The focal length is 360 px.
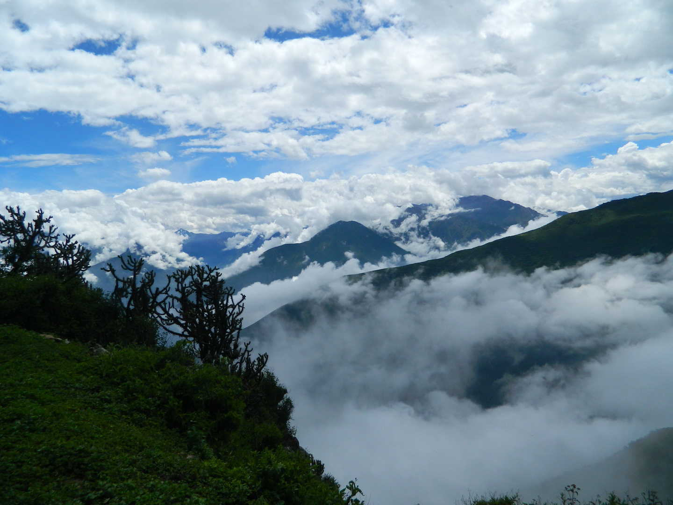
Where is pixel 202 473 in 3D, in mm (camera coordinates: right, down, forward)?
(-3193, 5267, 8625)

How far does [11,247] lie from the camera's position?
84.3 ft

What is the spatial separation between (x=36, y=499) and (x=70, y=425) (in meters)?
2.84

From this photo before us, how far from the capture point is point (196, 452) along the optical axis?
33.5 ft

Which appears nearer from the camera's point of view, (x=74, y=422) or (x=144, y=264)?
(x=74, y=422)

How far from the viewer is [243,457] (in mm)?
10828

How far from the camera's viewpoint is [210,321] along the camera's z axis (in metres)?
21.9

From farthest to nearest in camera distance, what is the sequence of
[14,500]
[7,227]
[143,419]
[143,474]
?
1. [7,227]
2. [143,419]
3. [143,474]
4. [14,500]

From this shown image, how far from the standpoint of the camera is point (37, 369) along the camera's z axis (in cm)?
1148

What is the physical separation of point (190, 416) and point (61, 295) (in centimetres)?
1149

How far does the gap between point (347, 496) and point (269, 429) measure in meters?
5.11

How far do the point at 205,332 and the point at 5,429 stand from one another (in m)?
14.4

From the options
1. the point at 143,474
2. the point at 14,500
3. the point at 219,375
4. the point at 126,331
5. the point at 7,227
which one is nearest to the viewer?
the point at 14,500

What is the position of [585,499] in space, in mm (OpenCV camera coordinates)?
(45031, 44609, 65312)

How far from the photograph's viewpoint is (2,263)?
2298cm

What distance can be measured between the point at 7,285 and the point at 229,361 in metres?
10.6

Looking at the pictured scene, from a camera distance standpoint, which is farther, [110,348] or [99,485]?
[110,348]

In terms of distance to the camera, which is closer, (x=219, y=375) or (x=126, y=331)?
(x=219, y=375)

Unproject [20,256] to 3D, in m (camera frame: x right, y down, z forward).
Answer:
(-21.97, 0.28, 25.17)

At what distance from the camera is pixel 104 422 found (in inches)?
381

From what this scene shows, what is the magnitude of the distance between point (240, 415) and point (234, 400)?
1.84ft

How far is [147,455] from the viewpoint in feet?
28.8

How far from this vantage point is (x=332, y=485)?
12.3 metres
